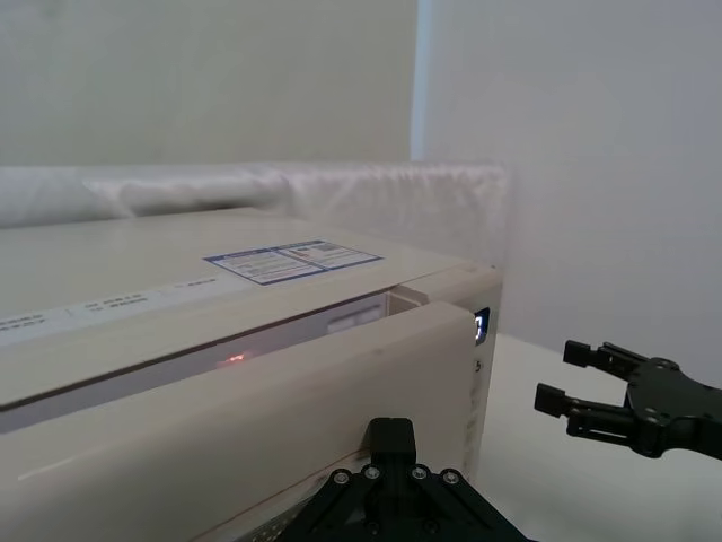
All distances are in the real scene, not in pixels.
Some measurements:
Operator: What is the direct line distance between pixel (69, 210) and pixel (378, 241)?
Robot: 251mm
Operator: How far from the camera would you say pixel (331, 62) is?
Robot: 705mm
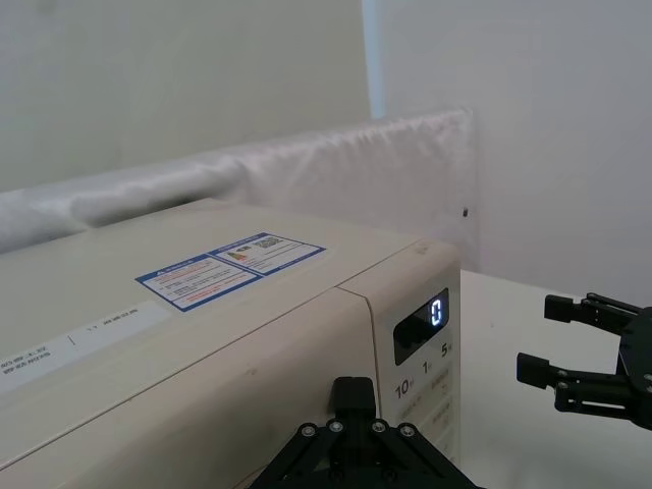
Operator: What is the direct line distance between pixel (179, 165) and pixel (199, 133)?
Robot: 170mm
Operator: How far from the camera would you say pixel (444, 37) is?
Robot: 774mm
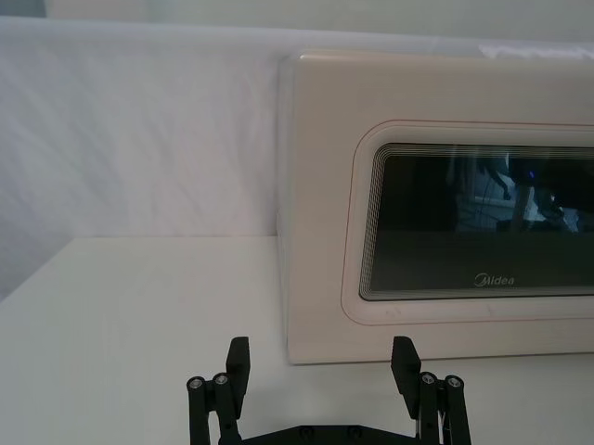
Operator: What is the direct line distance between pixel (580, 208) and pixel (68, 44)?
Robot: 566mm
Operator: How far from the camera would you say pixel (68, 44) is?
Robot: 448mm
